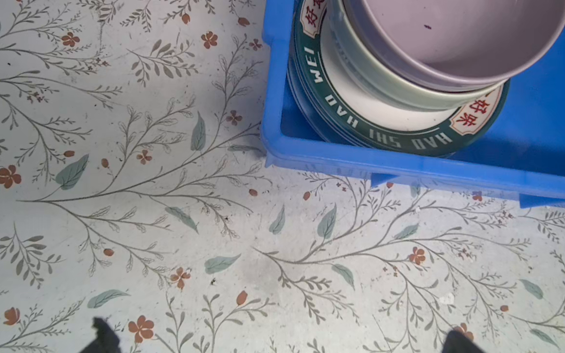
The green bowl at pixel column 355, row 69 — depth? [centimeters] 24.8
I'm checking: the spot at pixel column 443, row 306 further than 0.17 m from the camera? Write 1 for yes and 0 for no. 1
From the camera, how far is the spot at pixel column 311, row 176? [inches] 12.2
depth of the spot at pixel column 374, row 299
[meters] 0.297
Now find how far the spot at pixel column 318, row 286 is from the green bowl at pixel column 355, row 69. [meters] 0.174
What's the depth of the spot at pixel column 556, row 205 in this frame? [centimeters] 33.2
